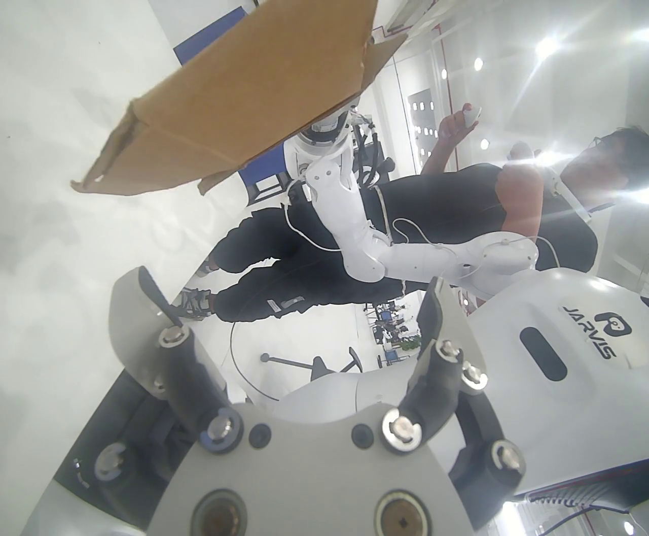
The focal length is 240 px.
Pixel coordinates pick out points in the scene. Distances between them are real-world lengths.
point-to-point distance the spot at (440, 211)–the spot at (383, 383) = 53 cm
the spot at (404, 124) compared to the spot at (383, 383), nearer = the spot at (383, 383)
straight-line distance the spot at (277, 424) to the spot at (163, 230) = 37 cm
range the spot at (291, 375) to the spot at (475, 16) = 753 cm
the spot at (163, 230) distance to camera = 34 cm
